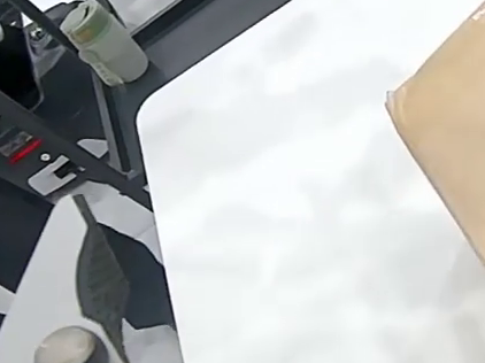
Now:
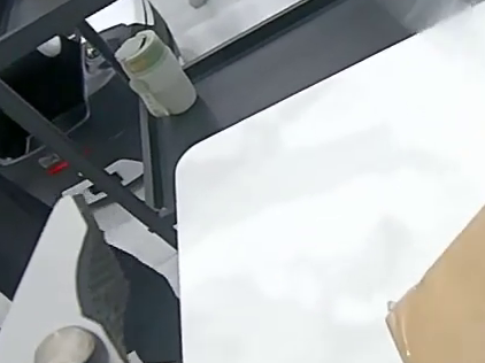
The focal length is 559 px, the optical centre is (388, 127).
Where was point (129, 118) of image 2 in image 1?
[84, 95]
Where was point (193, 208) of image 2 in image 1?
[158, 150]
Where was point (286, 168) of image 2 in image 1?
[241, 101]
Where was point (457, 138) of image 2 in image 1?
[397, 50]
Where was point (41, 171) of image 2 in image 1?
[3, 160]
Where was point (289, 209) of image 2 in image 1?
[248, 136]
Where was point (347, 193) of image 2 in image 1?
[301, 114]
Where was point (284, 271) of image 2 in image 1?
[251, 190]
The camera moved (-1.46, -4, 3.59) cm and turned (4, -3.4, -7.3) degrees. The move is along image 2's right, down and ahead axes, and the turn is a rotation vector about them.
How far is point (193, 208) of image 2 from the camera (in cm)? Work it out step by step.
Match in image 1: (158, 150)
Lens distortion: small
Corrected for the turn = (158, 150) rotated by (-4, 3.4, 7.3) degrees = (192, 161)
Parallax in y = 161 - 208 = -47 px
Pixels from centre = 161 - 127 = 34 px
Depth = (focal length * move down - pixels from centre * move ahead) / parallax = (559 * (-4) - 34 * 3.59) / (-47) = (-2236 - 122.06) / (-47) = -2358.06 / (-47) = 50.2 cm
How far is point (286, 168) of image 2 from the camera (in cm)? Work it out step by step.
Match in image 1: (241, 101)
Lens distortion: small
Corrected for the turn = (241, 101) rotated by (-4, 3.4, 7.3) degrees = (278, 124)
Parallax in y = 124 - 168 = -44 px
Pixels from centre = 124 - 127 = -3 px
Depth = (focal length * move down - pixels from centre * move ahead) / parallax = (559 * (-4) - (-3) * 3.59) / (-44) = (-2236 - (-10.77)) / (-44) = -2225.23 / (-44) = 50.6 cm
